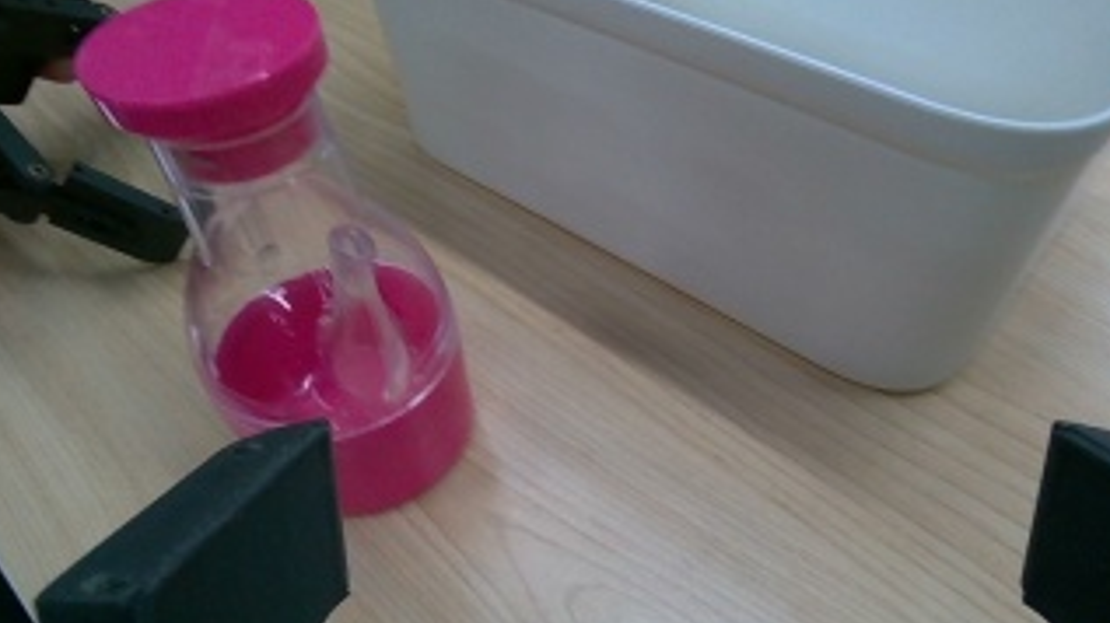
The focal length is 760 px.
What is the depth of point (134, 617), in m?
0.058
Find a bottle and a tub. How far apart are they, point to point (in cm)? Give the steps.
Bottle: at (323, 341), depth ~ 16.7 cm
Tub: at (821, 148), depth ~ 18.3 cm
Offset across the image ~ 12.3 cm
Depth offset = 18.3 - 16.7 = 1.6 cm
Distance = sqrt(offset across the image**2 + depth offset**2) = sqrt(12.3**2 + 1.6**2) = 12.4 cm
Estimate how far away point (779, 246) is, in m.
0.214
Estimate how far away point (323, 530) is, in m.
0.087
